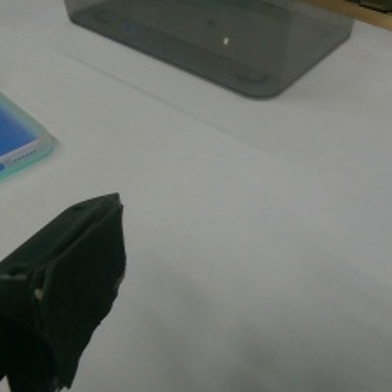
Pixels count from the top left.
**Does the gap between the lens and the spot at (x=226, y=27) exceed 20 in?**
No.

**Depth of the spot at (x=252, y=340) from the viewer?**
6.0 in.

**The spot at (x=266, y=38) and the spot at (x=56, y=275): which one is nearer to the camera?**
The spot at (x=56, y=275).

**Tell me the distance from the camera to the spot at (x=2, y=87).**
11.2 in.

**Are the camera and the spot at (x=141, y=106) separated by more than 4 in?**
Yes.

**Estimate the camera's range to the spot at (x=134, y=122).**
10.0 in.

